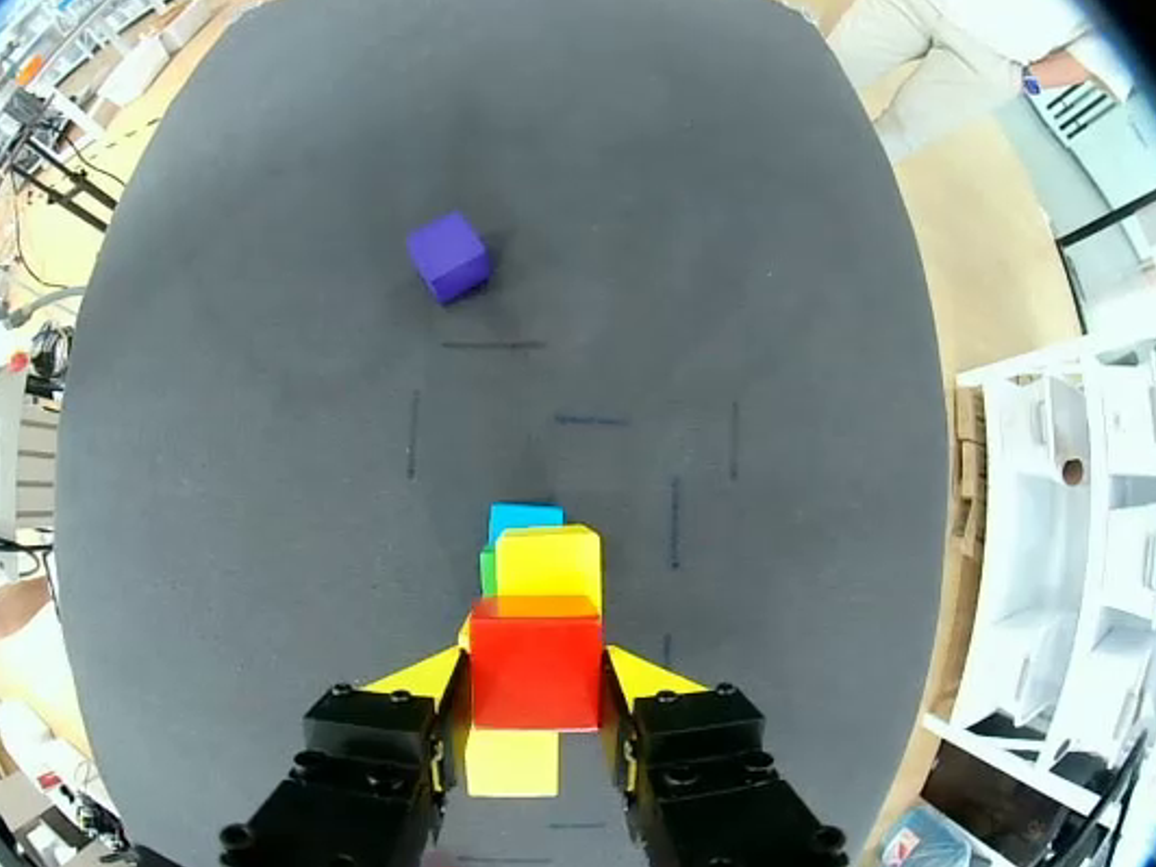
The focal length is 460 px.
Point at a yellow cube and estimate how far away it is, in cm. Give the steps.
Position in the image: (544, 561)
Opposite edges: (496, 570), (600, 570)
Apparent span = 600 − 496 = 104 px
Physical span ≈ 3.0 cm
Distance = focal length × physical span / apparent span = 460 × 3.0 / 104 = 13.3 cm
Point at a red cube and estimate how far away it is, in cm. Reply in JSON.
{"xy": [533, 644], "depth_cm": 9.7}
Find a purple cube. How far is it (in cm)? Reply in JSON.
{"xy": [446, 250], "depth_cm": 19.1}
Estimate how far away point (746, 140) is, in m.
0.230
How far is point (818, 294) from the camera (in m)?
0.229
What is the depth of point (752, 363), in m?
0.226
